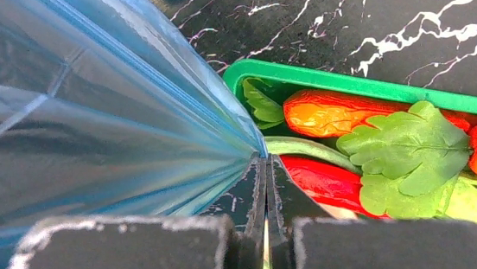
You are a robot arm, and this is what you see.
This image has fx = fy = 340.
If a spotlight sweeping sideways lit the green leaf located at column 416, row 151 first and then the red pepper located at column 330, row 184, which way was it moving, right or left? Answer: left
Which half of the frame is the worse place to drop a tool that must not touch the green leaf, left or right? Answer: right
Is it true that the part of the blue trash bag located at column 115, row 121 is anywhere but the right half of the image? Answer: yes
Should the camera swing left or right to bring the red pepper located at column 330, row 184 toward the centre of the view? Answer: right
